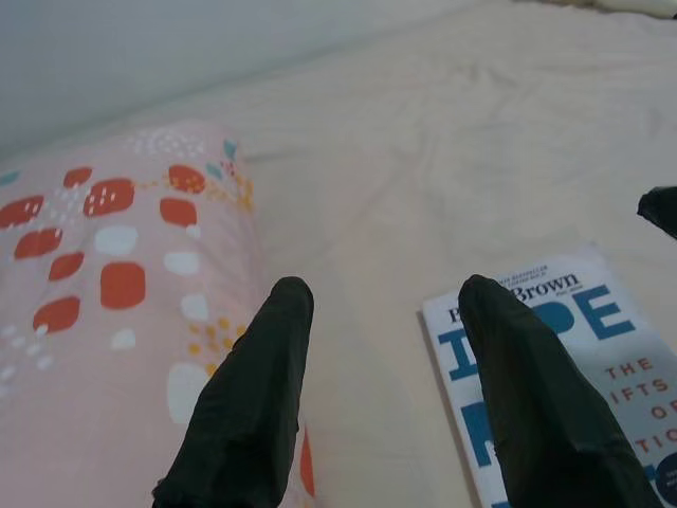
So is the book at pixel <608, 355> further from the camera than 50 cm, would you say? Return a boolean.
false
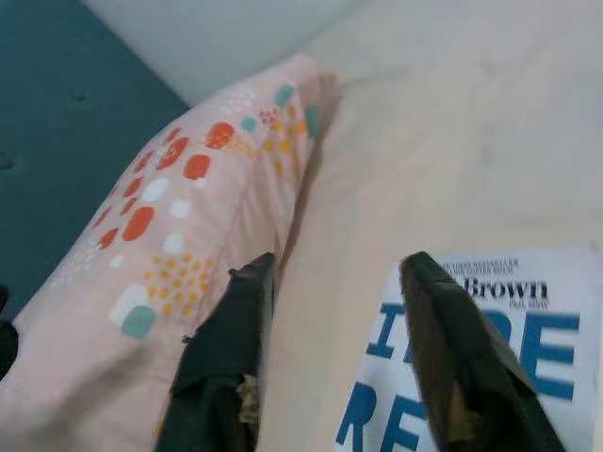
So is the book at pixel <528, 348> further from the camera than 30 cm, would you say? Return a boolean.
false
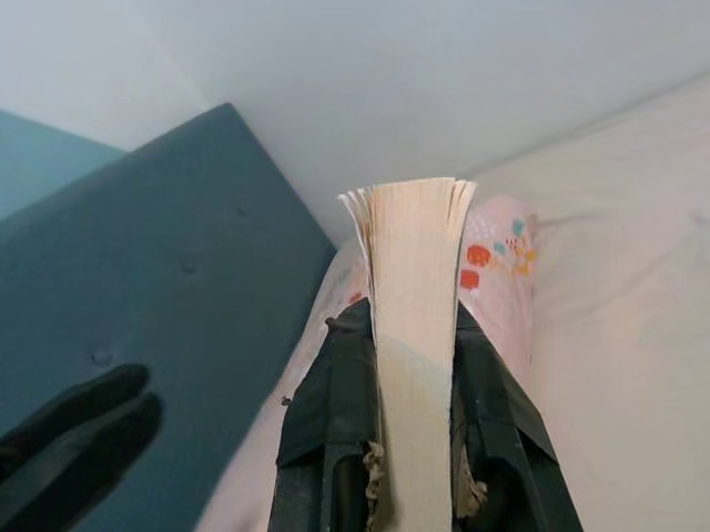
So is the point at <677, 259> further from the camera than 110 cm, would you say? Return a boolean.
false
